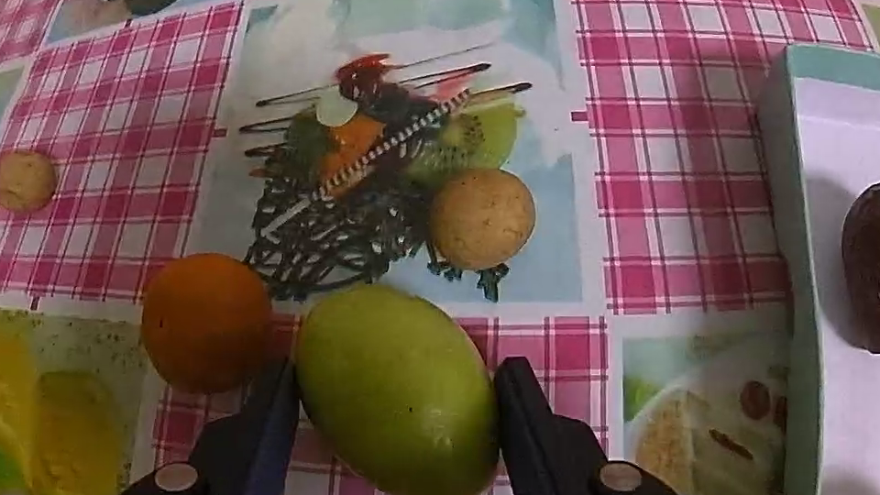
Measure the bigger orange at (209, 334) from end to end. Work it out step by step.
Physical span ≈ 3.5 cm
Edges: (189, 255), (224, 392)
Span in the image = √((224 − 189)² + (392 − 255)²) = 141 px
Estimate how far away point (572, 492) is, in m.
0.071
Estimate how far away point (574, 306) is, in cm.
13.8
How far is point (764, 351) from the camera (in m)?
0.121
